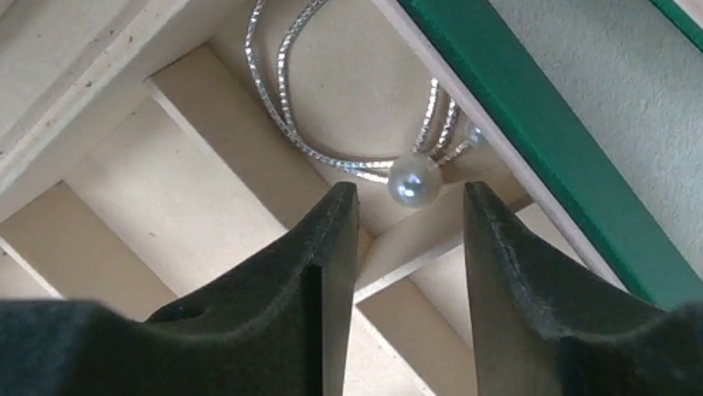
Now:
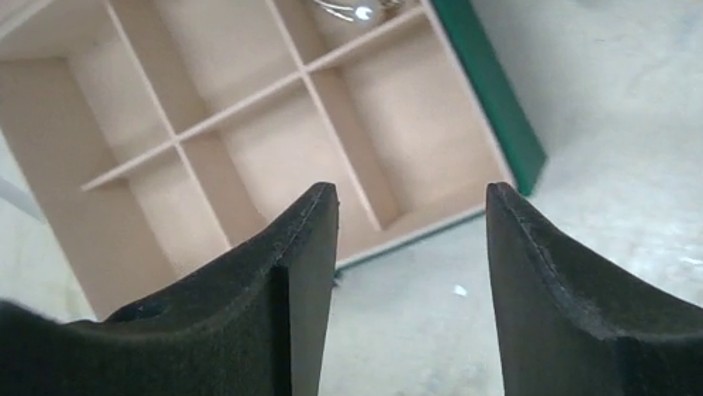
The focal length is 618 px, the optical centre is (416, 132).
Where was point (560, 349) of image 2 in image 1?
on the gripper
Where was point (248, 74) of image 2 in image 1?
hidden
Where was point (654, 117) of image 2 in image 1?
out of view
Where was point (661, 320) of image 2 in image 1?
on the gripper
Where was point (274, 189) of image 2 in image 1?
out of view
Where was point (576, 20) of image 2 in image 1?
out of view
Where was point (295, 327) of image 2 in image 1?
on the gripper
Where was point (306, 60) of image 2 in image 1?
hidden
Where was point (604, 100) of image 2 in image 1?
out of view
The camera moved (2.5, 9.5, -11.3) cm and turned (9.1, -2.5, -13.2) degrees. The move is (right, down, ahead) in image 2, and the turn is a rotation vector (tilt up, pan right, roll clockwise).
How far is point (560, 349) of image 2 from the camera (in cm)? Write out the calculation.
Match in image 1: it moves with the camera, so can't triangulate
Estimated depth: about 7.4 cm
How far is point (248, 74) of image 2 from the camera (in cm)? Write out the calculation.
Match in image 1: hidden, so can't triangulate
Estimated depth: about 31.7 cm
